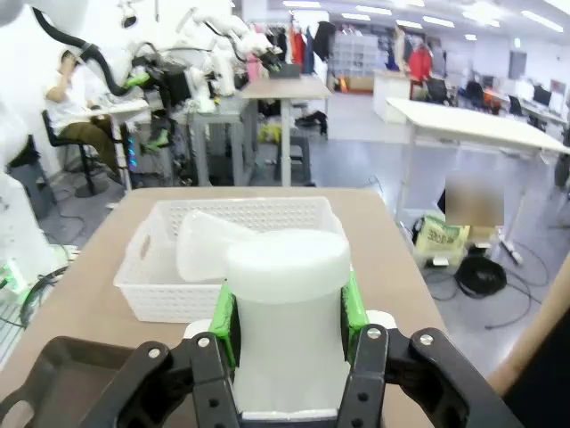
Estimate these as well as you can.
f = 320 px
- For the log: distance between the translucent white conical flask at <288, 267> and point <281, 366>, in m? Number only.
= 0.04
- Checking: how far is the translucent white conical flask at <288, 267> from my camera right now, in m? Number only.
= 0.12
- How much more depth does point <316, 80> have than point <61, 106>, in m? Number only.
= 0.57
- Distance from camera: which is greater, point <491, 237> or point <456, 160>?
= point <456, 160>
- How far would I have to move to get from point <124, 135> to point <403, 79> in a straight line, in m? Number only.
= 4.43
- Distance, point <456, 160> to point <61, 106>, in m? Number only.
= 4.23
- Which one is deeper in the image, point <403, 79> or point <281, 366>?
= point <403, 79>
